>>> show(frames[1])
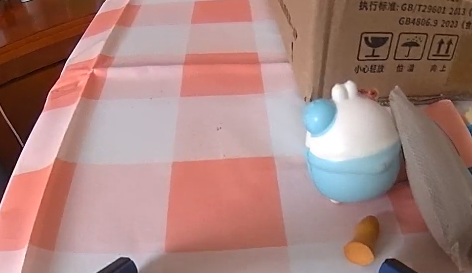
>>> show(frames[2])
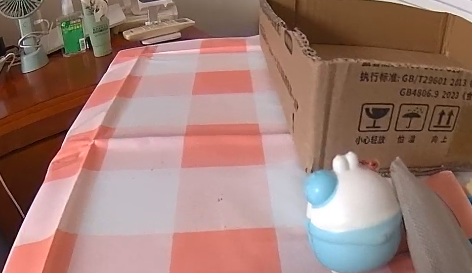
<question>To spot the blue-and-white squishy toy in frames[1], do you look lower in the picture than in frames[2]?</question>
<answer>no</answer>
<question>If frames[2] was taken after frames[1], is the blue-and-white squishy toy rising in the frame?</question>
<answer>no</answer>
